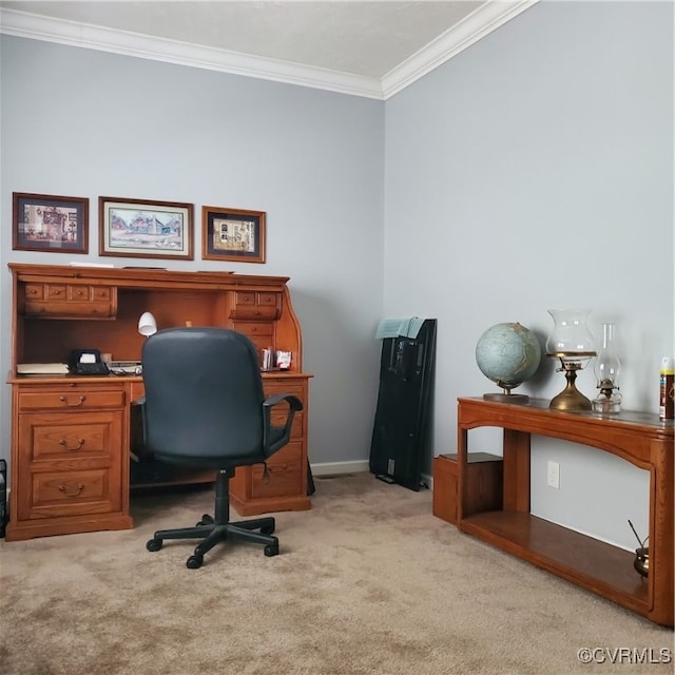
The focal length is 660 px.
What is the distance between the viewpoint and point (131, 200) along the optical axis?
3979 mm

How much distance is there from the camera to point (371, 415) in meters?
4.73

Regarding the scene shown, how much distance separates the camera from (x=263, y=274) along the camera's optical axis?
4359 mm

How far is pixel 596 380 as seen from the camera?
2.96 meters

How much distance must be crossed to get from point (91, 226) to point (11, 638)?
246 cm

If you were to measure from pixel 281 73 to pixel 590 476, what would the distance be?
3.16 meters

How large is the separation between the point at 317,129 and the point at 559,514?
292 centimetres

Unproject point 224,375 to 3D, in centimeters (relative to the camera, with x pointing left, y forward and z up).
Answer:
(47, 274, -16)

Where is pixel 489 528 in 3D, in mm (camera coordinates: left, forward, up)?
(-714, 3072, -897)

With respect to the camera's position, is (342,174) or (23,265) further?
(342,174)

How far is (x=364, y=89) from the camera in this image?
15.2 feet

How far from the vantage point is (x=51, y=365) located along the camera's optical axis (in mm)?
3383

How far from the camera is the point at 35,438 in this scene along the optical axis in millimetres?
3131

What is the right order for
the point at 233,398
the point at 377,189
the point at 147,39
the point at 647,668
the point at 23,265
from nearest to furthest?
the point at 647,668 → the point at 233,398 → the point at 23,265 → the point at 147,39 → the point at 377,189

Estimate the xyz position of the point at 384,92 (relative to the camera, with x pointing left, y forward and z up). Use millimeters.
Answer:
(-335, 4684, 1751)

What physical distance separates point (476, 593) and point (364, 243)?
9.09 feet

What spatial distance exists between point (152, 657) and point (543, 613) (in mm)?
1336

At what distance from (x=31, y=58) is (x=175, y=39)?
84 cm

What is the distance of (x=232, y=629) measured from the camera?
2.18 meters

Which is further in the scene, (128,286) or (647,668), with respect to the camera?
(128,286)

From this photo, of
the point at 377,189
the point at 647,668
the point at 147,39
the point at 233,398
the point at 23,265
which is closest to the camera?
the point at 647,668

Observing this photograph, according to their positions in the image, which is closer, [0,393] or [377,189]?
[0,393]

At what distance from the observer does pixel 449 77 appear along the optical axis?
4035mm
